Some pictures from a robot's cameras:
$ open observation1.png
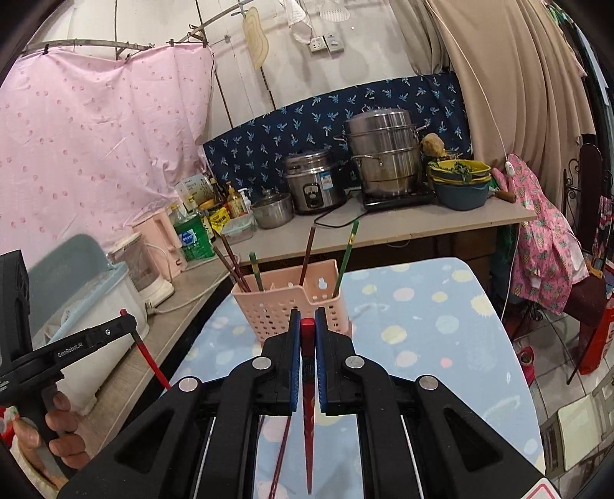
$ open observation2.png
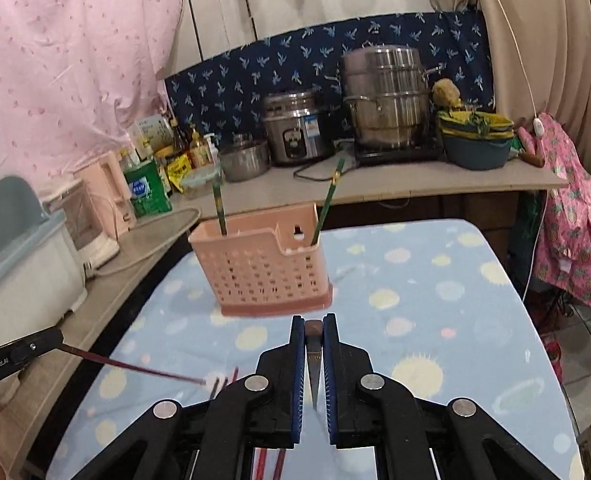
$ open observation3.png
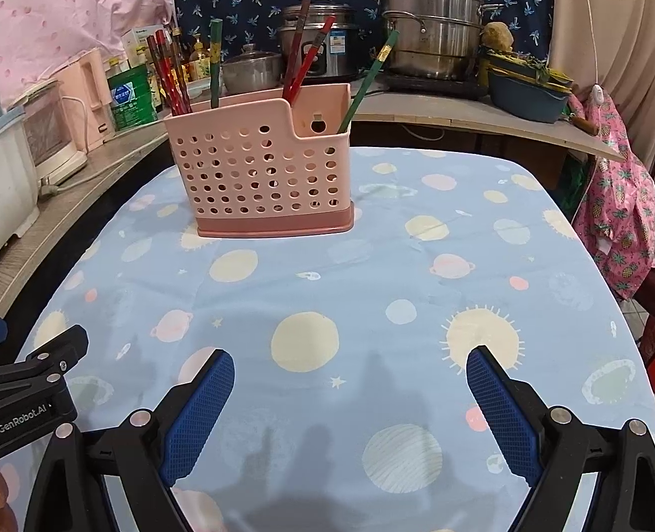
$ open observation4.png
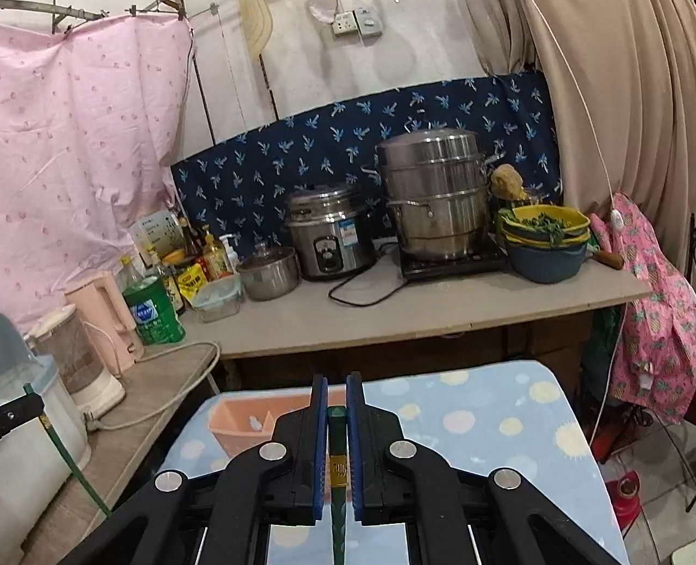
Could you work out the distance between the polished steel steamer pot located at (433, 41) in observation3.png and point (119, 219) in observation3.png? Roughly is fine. 77 centimetres.
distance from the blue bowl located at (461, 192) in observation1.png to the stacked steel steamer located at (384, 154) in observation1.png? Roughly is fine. 29 centimetres.
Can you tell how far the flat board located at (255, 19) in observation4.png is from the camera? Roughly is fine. 81 centimetres.
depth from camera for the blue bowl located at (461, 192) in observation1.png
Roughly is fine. 64 centimetres.
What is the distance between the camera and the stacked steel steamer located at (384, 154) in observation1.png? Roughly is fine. 73 centimetres.
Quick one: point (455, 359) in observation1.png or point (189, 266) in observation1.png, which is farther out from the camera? Point (189, 266) in observation1.png.
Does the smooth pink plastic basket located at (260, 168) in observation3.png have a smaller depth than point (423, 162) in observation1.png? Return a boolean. True
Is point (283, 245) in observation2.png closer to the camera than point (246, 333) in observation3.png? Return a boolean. False
